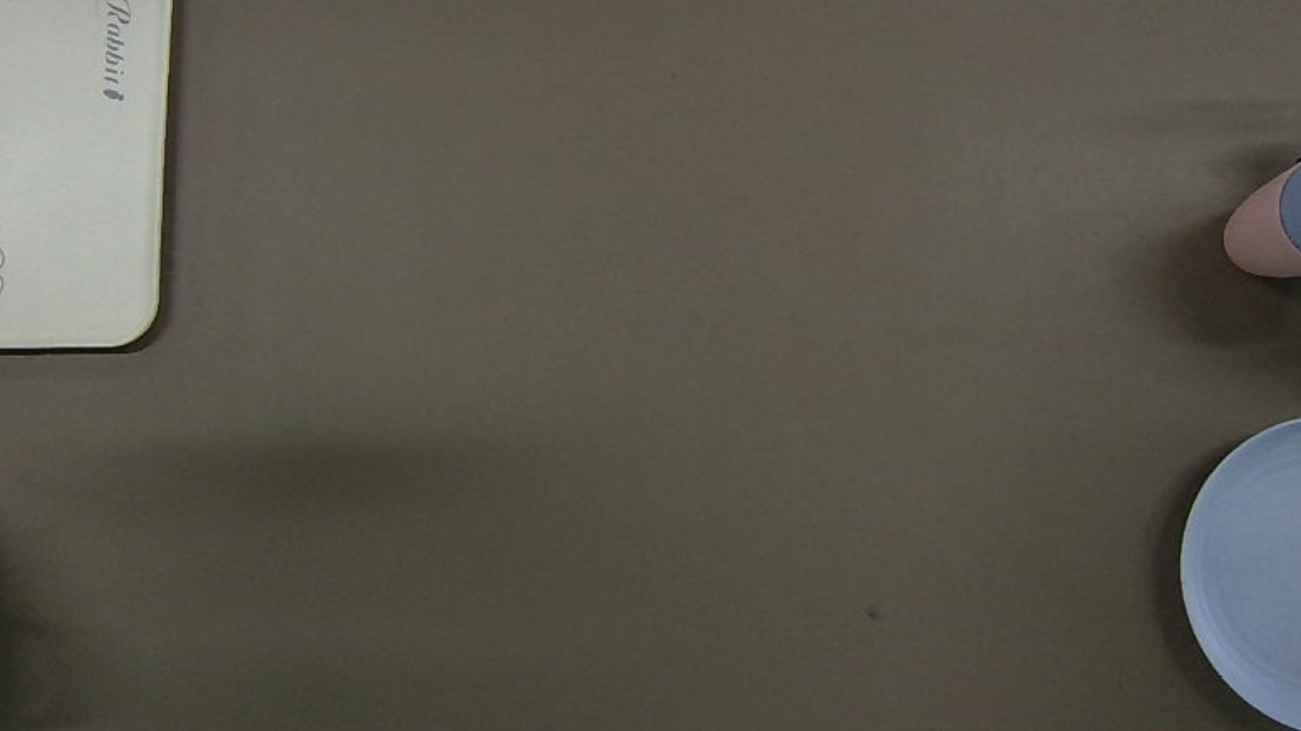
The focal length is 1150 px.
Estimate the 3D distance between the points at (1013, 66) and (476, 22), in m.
0.41
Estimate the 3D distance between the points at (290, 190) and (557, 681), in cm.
41.8
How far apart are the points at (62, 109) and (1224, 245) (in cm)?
88.1
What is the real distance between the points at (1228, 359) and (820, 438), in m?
0.31
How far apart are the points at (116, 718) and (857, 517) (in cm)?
55.0
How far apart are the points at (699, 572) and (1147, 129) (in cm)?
47.7
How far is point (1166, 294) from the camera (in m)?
0.85
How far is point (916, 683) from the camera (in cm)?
83.0
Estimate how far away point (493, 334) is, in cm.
85.7
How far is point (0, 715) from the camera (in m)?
0.82
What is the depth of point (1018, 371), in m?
0.85
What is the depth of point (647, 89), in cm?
88.0
